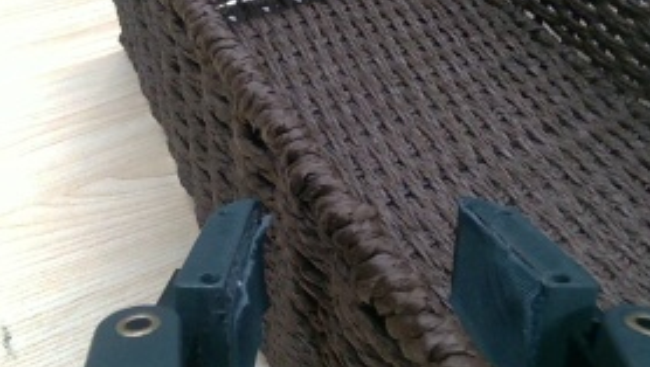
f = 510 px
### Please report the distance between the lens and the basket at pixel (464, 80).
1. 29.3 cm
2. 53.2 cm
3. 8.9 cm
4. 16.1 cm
1.

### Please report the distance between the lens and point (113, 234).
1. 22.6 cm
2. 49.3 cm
1.

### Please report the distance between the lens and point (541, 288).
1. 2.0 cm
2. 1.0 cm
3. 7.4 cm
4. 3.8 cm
3.

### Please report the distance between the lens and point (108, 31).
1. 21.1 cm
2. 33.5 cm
2.

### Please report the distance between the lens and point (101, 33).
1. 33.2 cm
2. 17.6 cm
1.

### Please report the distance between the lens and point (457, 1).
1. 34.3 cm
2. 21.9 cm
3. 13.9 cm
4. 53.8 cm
1.

